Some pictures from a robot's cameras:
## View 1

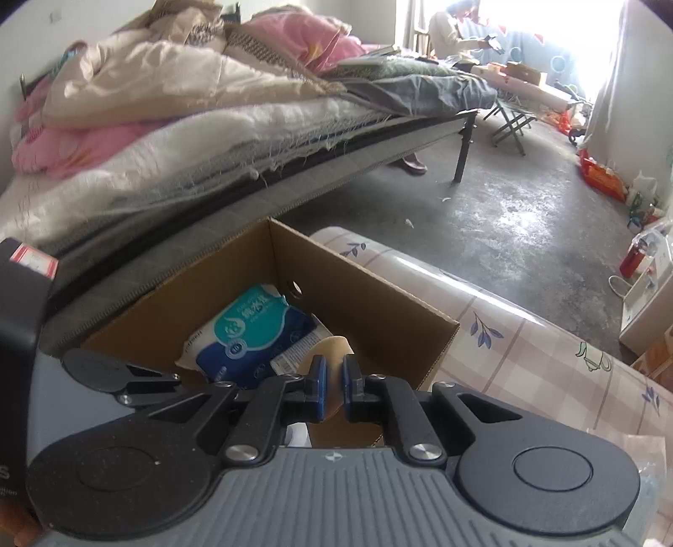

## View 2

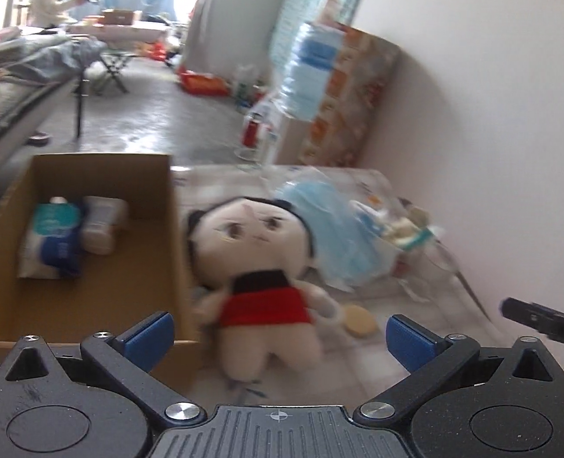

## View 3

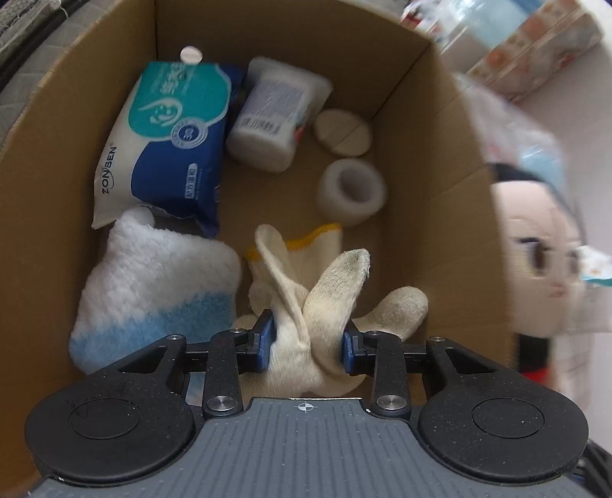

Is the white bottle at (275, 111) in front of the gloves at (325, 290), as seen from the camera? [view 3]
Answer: No
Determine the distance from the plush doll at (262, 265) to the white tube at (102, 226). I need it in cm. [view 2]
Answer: Around 21.5 centimetres.
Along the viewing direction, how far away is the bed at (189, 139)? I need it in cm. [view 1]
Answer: The bed at (189, 139) sits about 43.3 centimetres away.
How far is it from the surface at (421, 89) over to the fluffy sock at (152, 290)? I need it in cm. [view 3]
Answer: Straight line: 21.8 centimetres.
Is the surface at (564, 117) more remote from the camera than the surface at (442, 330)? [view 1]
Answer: Yes
